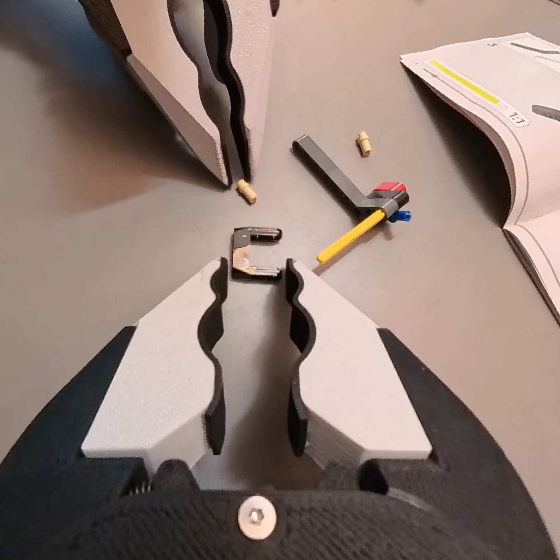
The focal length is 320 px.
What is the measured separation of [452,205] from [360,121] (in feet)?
0.23

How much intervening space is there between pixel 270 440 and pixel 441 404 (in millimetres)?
83

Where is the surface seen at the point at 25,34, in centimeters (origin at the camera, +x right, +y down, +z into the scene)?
(-14.2, -13.6, 17.6)

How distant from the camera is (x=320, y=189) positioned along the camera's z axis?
0.18 metres

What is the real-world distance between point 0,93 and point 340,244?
191mm

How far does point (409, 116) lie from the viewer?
0.20 metres

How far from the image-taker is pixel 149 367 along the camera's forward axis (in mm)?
77

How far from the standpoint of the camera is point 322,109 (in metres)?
0.20

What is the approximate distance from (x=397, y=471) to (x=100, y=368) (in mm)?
69

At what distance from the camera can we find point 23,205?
14.7 cm

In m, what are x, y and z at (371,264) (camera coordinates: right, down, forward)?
(0.045, -0.007, 0.169)

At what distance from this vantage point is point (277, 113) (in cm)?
18.9

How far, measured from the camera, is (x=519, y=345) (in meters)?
0.17

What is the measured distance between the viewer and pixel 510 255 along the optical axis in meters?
0.18

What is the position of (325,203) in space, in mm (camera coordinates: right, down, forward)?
(23, -40, 175)

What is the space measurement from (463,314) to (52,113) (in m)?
0.23

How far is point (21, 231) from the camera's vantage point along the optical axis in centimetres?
14.3

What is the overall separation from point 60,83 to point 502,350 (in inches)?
10.48
